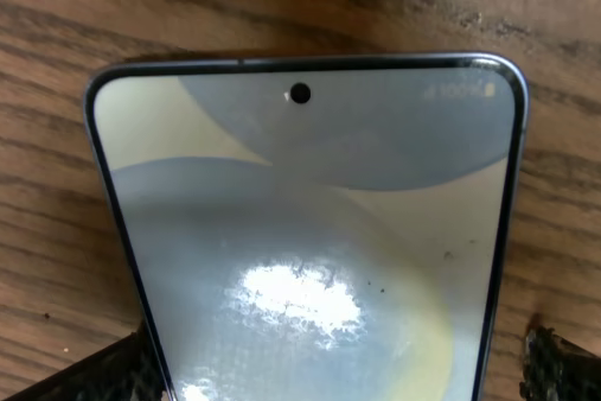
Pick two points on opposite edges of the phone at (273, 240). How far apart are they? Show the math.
Real span ≈ 7.8 cm
Edge pixels: (122, 240), (505, 240)
Span in pixels = 505 - 122 = 383 px
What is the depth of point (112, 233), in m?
0.084
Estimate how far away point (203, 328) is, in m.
0.086
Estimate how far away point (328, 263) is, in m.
0.079
